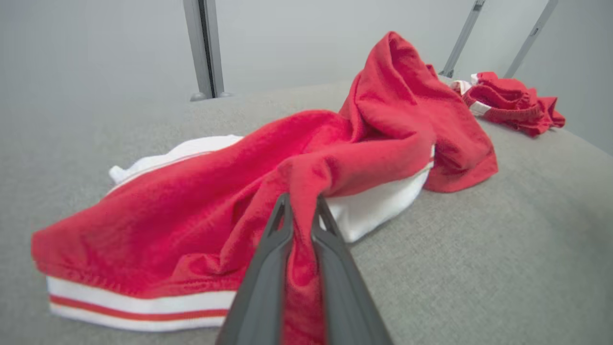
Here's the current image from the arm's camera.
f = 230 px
Question: The point at (112, 145) or the point at (132, 63): which one is farther away from the camera? Answer in a sentence.
Answer: From the camera's viewpoint, the farther of the point at (112, 145) and the point at (132, 63) is the point at (132, 63).

Question: Are the camera and the point at (427, 80) separated by more than 100 mm? Write 1 for yes and 0 for no.
Answer: 1

Question: Let me check the distance from the point at (465, 184) to the point at (112, 145). A rough figure will do. Answer in a sentence.
Answer: The point at (465, 184) and the point at (112, 145) sit about 345 mm from each other.

Question: Distance from the point at (191, 227) to the point at (466, 299)? A rough figure will do. Answer in a sentence.
Answer: The point at (466, 299) and the point at (191, 227) sit about 176 mm from each other.

Question: how far past the point at (191, 227) is the point at (120, 103), depth-wise
A rough figure will do. Answer in a sentence.
Answer: The extra depth of the point at (120, 103) over the point at (191, 227) is 385 mm.

